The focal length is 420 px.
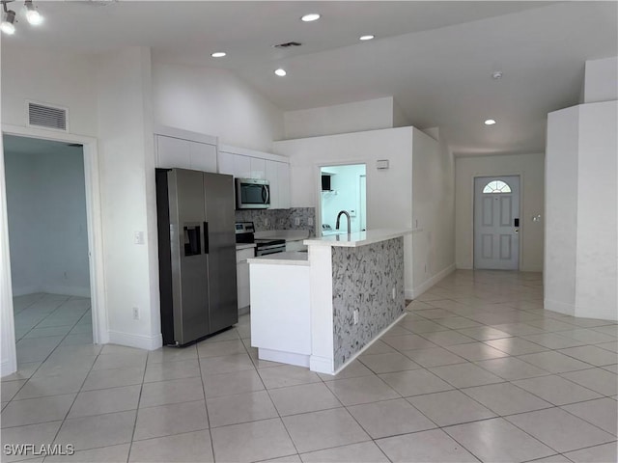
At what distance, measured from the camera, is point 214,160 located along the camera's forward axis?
486cm

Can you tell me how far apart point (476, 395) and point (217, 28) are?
3.54 meters

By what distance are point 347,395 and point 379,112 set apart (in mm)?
4377

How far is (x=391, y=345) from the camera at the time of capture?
398 centimetres

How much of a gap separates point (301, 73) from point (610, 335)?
4.68 metres

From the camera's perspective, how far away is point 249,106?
605 cm

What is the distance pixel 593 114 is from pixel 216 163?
430 cm

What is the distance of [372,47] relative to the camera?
193 inches

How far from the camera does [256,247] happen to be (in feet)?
16.9

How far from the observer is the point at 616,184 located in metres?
4.60

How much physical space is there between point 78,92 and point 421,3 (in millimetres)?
3208

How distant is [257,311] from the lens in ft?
12.0

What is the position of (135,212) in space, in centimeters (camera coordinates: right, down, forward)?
(-164, -18, 395)

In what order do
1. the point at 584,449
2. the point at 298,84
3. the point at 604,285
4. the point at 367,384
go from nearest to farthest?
the point at 584,449 < the point at 367,384 < the point at 604,285 < the point at 298,84

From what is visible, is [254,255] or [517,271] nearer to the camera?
[254,255]

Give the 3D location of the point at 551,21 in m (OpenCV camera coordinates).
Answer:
(2.44, -2.11, 4.20)

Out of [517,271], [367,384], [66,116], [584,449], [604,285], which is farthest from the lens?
[517,271]

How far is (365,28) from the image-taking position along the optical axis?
13.1ft

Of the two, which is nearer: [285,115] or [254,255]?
[254,255]

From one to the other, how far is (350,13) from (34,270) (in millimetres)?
6410

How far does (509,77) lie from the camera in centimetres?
529

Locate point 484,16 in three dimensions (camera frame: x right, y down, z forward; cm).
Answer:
(174, -214, 415)

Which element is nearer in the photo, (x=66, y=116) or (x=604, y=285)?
(x=66, y=116)
